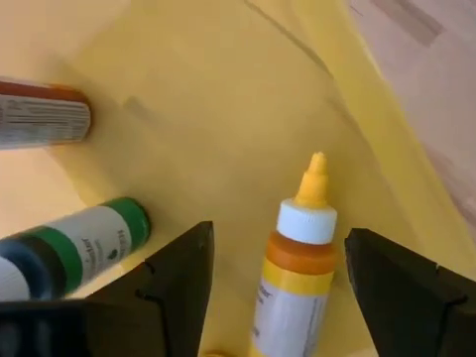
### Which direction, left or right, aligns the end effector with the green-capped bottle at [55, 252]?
Easy: left.

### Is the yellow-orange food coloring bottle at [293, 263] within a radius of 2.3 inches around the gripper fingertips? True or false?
True

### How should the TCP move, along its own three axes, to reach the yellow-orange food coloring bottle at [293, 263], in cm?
You'd move 0.7 centimeters right, 3.0 centimeters down and 2.9 centimeters forward.

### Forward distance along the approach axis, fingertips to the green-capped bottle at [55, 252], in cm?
About 1.5 centimeters, forward only.

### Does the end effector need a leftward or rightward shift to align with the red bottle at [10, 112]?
Left, I think.

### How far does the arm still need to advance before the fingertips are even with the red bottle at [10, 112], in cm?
4.3 centimeters from the fingertips.

